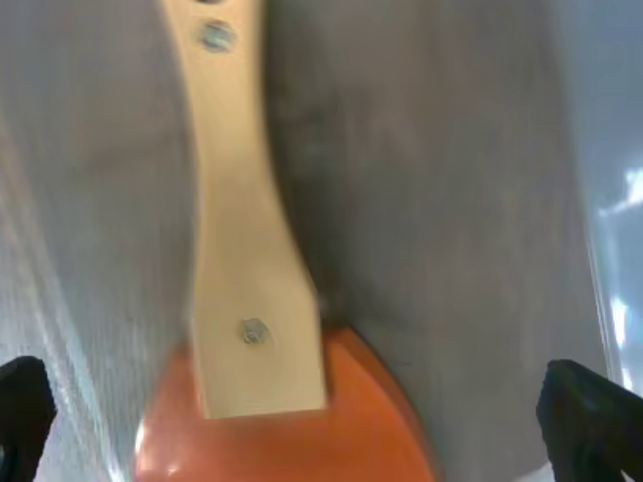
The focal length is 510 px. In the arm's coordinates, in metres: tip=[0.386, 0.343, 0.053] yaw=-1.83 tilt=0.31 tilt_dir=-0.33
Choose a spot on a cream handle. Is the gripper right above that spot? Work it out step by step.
Cream handle: at (257, 350)
Going straight down, the gripper lands at: (286, 318)
Gap right in the picture ≈ -0.007 m
Gap up in the picture ≈ -0.009 m
Picture right, in the arm's axes = (cos(yaw), sin(yaw)) = (cos(-1.83), sin(-1.83)) = (-0.256, -0.967)
Picture up, in the arm's axes = (-sin(yaw), cos(yaw)) = (0.967, -0.256)
Move = gap right * picture right + gap up * picture up = -0.007 * (-0.256, -0.967) + (-0.009) * (0.967, -0.256) = (-0.007, 0.009) m
Goal = tip + move = (0.386, 0.343) + (-0.007, 0.009) = (0.379, 0.352) m
Distance to move = sqrt((-0.007)^2 + 0.009^2) = 0.011 m
Lined up (within 0.02 m)? 0.011 < 0.02, so yes
